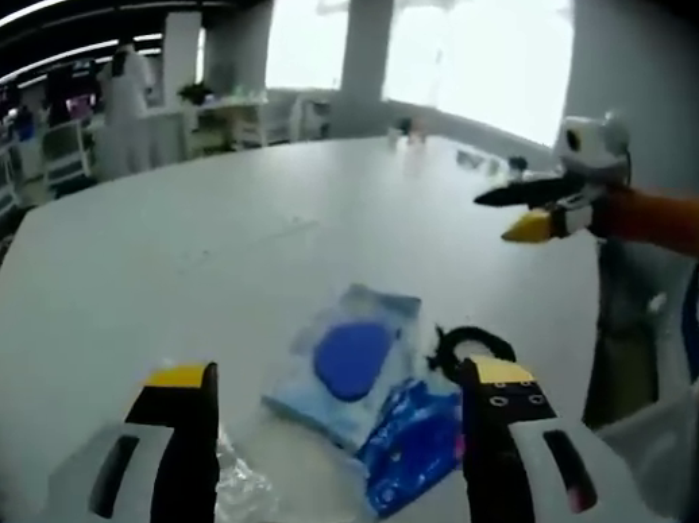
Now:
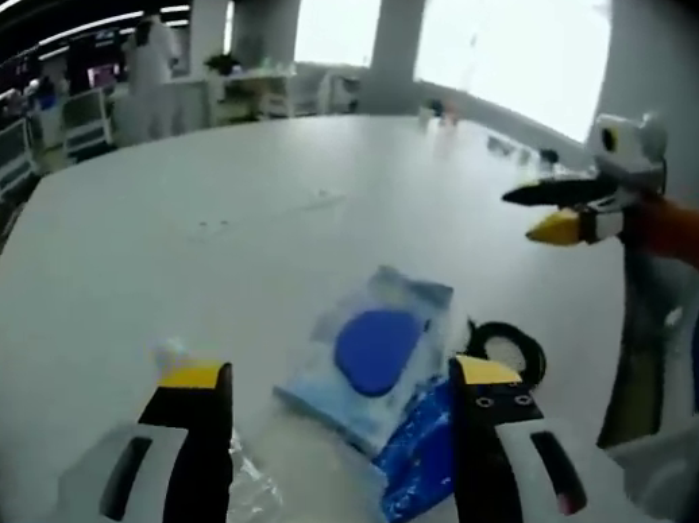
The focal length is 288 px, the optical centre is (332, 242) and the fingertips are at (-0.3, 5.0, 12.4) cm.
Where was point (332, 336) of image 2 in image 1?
[310, 349]
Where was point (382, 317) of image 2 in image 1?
[355, 329]
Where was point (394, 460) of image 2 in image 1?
[373, 454]
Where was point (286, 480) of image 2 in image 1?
[279, 479]
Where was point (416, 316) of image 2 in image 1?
[386, 326]
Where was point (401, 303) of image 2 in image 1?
[372, 316]
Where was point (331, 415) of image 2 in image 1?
[314, 417]
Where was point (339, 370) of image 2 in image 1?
[318, 378]
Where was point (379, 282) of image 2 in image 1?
[351, 298]
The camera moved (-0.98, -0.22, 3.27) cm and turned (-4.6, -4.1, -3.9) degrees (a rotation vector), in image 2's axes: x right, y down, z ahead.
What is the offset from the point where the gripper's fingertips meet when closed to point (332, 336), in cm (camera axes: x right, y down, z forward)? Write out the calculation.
In image 1: (310, 349)
Lens distortion: too large to triangulate
Depth by eye: about 27.8 cm
Right of the camera: about 0.0 cm
Down from the camera: about 9.4 cm
From the fingertips = (right, down, depth) - fingertips = (0.0, 9.4, 27.8) - (-0.3, 5.0, 12.4) = (0.3, 4.4, 15.4) cm
Between the fingers? no
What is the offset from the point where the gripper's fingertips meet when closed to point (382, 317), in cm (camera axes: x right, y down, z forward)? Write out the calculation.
In image 1: (355, 329)
Lens distortion: too large to triangulate
Depth by eye: about 30.4 cm
Right of the camera: about 5.5 cm
Down from the camera: about 8.2 cm
From the fingertips = (right, down, depth) - fingertips = (5.5, 8.2, 30.4) - (-0.3, 5.0, 12.4) = (5.8, 3.2, 18.0) cm
Between the fingers? no
